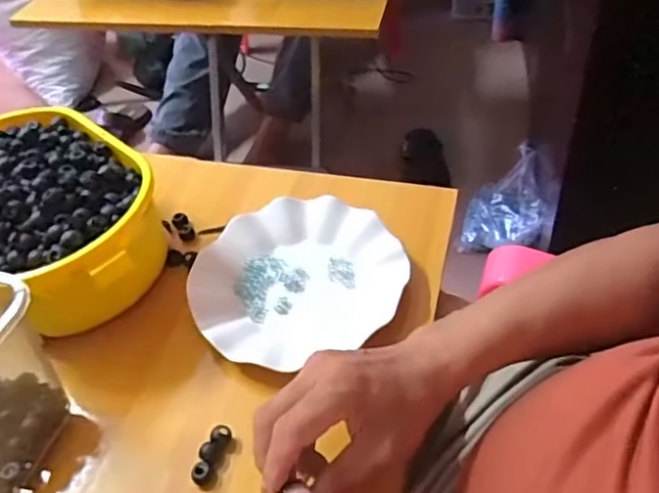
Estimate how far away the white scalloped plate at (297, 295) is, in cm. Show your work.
Edge pixels: (187, 281), (409, 281)
Physical size ≈ 19.9 cm
Size in pixels = 409 - 187 = 222 px
Focal length ≈ 600 px
Distance from the camera = focal length · physical size / size in pixels = 600 · 19.9 / 222 = 53.8 cm
